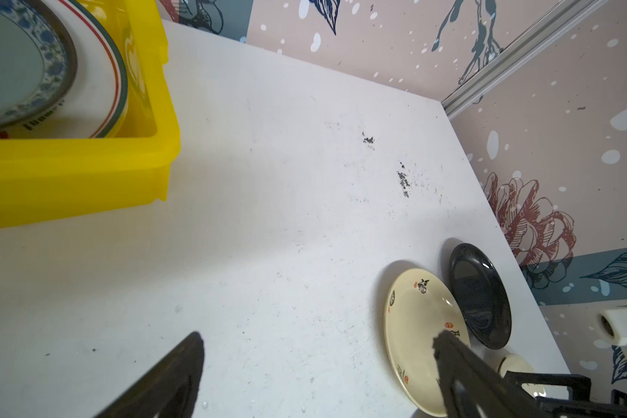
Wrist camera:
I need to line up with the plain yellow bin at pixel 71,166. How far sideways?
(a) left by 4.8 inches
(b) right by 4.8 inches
a
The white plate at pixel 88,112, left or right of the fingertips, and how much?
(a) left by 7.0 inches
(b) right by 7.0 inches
a
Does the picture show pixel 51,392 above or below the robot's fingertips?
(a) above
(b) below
b
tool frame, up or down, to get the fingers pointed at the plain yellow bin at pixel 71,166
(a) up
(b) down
a
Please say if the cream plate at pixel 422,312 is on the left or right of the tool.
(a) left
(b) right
b
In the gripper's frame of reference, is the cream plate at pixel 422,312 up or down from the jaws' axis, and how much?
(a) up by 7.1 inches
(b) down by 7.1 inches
b
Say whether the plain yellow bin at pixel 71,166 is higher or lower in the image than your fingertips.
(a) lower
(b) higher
b
